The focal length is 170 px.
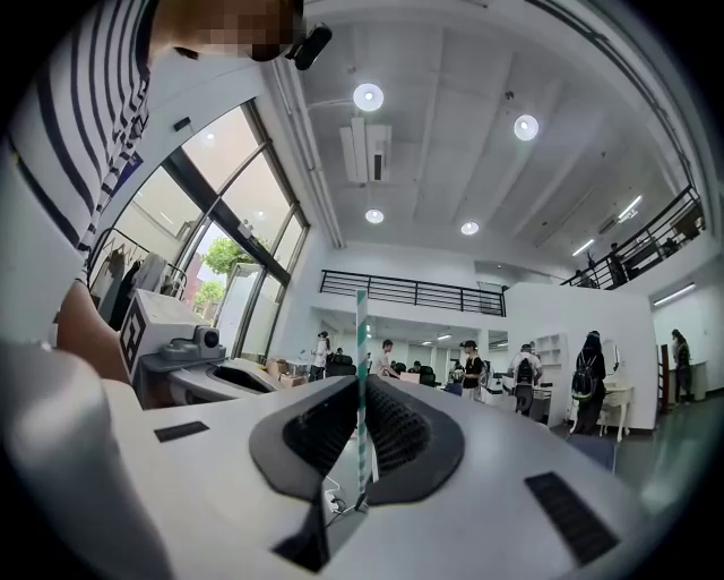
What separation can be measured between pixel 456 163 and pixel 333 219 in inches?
142.44

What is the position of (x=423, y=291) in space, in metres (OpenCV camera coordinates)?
(1.787, 0.038, 4.872)

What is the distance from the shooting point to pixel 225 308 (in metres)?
2.733

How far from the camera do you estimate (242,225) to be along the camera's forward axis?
227.7 centimetres

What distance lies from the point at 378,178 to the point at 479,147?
271.0cm

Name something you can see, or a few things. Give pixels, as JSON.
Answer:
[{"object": "straw", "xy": [360, 330]}]

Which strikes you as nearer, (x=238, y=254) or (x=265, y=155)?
(x=265, y=155)

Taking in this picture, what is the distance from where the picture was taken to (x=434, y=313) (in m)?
4.502

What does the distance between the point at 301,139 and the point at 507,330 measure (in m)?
6.893

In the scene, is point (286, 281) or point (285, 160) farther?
point (286, 281)

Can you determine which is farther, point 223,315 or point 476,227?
point 476,227

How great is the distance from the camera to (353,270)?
525.9cm

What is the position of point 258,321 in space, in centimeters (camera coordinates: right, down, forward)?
(-210.0, 61.6, 307.6)

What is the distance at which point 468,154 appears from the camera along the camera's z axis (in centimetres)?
314.1

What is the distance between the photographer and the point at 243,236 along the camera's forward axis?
2.361 m

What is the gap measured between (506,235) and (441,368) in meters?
6.655

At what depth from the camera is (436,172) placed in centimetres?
382.0

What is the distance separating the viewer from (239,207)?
227.8 cm
